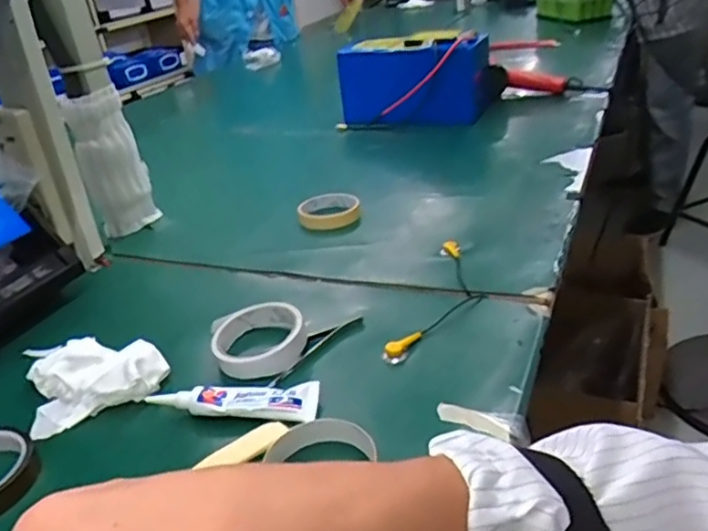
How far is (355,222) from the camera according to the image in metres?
0.845

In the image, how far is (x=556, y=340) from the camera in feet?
4.081

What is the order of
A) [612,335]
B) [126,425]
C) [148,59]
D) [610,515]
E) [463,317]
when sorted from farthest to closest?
1. [148,59]
2. [612,335]
3. [463,317]
4. [126,425]
5. [610,515]

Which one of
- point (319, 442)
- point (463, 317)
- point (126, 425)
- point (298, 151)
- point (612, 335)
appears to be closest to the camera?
point (319, 442)

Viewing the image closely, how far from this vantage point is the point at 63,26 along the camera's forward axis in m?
0.750

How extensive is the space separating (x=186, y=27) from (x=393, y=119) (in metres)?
1.235

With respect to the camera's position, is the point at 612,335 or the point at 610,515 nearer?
the point at 610,515

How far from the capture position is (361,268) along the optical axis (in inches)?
28.25

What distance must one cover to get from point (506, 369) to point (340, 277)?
23.7 centimetres

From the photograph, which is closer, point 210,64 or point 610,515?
point 610,515

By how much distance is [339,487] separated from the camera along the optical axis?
0.188m

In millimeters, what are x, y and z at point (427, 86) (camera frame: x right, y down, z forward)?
(126, -309, 1084)

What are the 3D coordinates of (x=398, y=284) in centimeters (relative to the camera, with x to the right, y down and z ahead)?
(4.8, 2.0, 68.0)

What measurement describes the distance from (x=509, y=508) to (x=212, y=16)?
211.2 cm

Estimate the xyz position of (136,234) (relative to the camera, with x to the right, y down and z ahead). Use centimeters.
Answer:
(-30.6, -4.4, 88.5)

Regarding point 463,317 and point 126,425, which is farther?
point 463,317

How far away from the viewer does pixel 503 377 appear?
0.533 m

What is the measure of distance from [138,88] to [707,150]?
6.066 feet

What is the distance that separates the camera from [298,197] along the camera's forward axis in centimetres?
166.1

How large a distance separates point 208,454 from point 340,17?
188.4cm

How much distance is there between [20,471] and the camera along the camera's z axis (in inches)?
19.82

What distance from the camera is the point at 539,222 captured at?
2.573 feet

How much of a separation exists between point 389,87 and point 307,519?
3.406 ft
